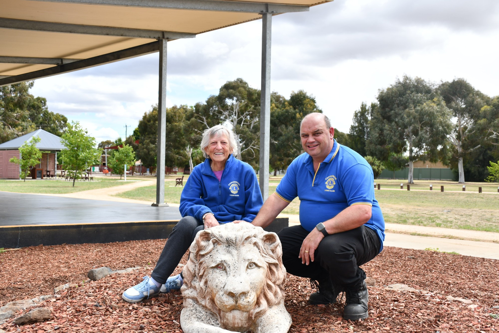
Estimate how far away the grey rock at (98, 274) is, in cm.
386.3
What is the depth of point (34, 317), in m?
2.764
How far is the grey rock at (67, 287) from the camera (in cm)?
371.2
